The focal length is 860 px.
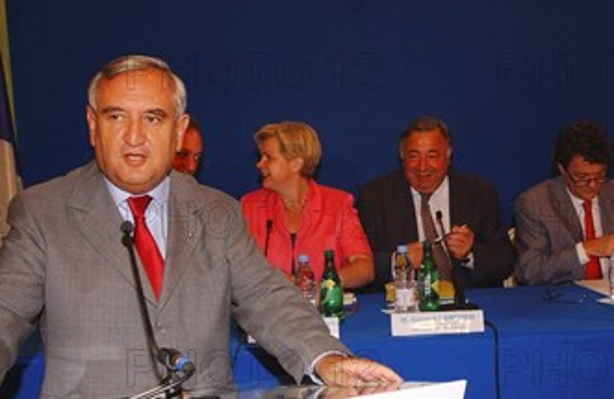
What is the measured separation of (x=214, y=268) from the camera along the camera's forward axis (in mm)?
1837

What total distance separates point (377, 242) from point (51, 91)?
209 cm

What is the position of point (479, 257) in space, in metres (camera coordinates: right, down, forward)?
(0.69, 0.23, 3.42)

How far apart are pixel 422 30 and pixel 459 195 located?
4.54 ft

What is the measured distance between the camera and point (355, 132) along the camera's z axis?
15.3ft

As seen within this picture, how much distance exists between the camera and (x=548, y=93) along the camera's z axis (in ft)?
15.2

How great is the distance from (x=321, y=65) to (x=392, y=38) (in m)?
0.40

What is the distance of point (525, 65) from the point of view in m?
4.62

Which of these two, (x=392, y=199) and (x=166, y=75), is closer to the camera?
(x=166, y=75)

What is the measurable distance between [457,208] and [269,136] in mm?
818

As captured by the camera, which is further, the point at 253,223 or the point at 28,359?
the point at 253,223

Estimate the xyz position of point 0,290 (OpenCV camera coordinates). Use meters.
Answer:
(-0.60, 0.18, 1.67)

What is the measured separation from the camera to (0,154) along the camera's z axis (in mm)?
4499

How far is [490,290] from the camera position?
3021 millimetres

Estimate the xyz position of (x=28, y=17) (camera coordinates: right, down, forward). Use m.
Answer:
(-1.45, -0.95, 4.58)

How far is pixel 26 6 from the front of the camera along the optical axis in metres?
4.57

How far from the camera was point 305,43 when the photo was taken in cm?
460

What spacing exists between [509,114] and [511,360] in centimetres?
248

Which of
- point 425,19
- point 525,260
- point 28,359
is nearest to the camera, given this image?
point 28,359

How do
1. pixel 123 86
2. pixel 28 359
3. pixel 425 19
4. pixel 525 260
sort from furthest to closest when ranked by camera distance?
pixel 425 19
pixel 525 260
pixel 28 359
pixel 123 86

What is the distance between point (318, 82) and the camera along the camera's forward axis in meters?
4.62

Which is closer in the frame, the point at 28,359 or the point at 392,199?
the point at 28,359

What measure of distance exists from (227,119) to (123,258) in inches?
114
